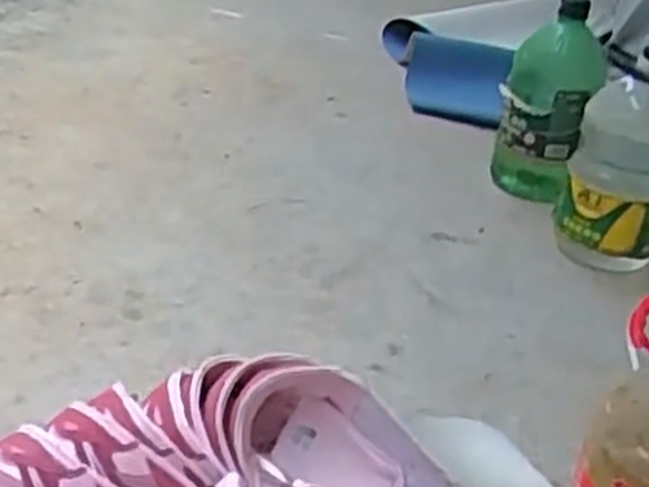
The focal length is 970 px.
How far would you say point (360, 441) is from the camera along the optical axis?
951 millimetres

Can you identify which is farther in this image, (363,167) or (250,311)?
(363,167)

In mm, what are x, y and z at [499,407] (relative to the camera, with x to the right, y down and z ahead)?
(218, 205, 1239)

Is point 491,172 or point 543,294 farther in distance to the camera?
point 491,172

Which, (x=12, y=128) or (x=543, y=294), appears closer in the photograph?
(x=543, y=294)

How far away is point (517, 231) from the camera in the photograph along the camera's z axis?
1664 mm

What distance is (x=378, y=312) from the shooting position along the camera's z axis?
136.0cm

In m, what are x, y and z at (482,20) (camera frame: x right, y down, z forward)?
(0.400, -0.567, 2.475)

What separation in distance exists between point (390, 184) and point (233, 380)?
82.8 cm

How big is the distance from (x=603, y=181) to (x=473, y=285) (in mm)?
256

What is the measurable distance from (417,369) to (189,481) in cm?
44.1

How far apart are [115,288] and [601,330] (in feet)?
2.240

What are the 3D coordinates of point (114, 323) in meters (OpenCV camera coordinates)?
(-0.283, 0.108, 1.293)

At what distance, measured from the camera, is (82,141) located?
176.4 centimetres

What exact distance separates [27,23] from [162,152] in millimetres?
633

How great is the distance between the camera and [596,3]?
2332 mm

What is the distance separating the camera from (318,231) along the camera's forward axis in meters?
1.539

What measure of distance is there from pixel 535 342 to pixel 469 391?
0.150 metres

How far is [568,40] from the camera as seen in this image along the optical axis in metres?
1.657

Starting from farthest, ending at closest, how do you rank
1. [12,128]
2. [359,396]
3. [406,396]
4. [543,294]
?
[12,128] → [543,294] → [406,396] → [359,396]

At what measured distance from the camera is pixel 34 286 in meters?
1.310

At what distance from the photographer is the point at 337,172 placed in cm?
174.7

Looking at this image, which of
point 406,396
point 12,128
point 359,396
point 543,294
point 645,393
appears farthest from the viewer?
point 12,128
